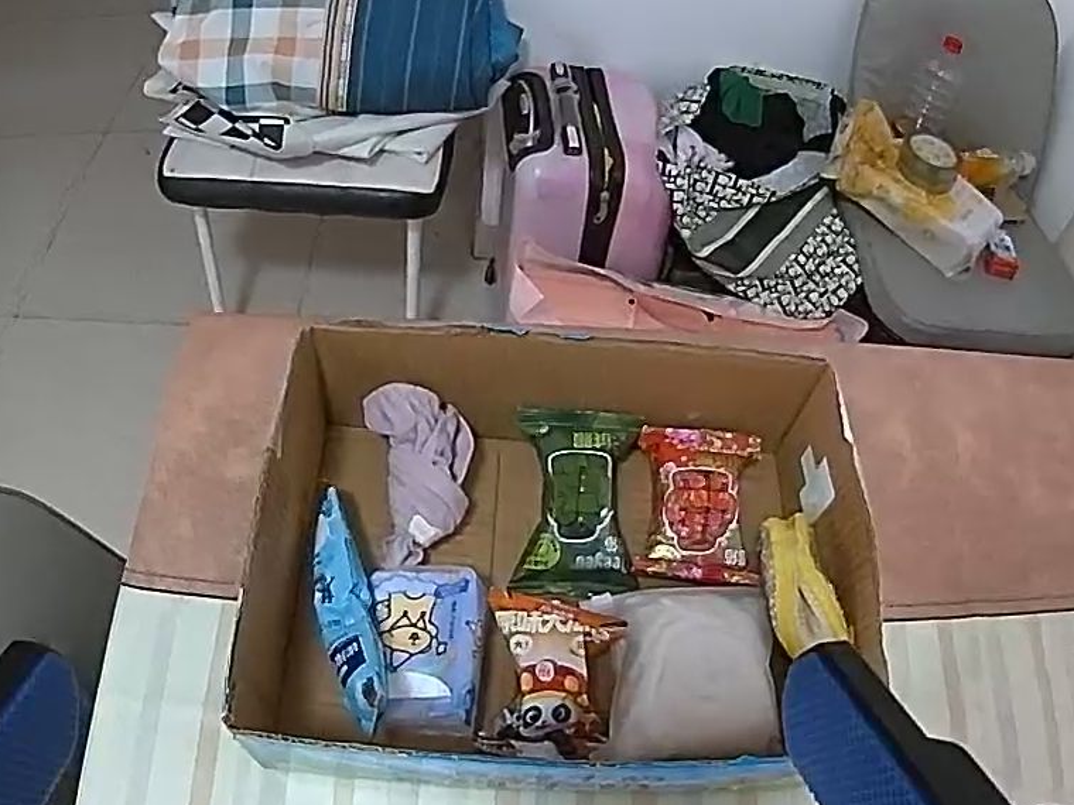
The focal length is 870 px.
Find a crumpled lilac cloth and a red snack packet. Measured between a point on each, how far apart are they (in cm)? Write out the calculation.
Crumpled lilac cloth: at (421, 466), depth ≈ 52.9 cm
Red snack packet: at (697, 504), depth ≈ 52.3 cm
Offset across the image ≈ 17.5 cm
Depth offset = 52.9 − 52.3 = 0.6 cm
Distance = √(offset across the image² + depth offset²) = √(17.5² + 0.6²) = 17.5 cm
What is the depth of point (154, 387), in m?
1.541
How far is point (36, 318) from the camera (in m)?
1.650
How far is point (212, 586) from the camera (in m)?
0.542
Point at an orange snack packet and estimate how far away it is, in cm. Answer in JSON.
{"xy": [549, 671], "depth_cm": 46.1}
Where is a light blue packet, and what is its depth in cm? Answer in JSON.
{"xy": [344, 629], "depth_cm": 46.7}
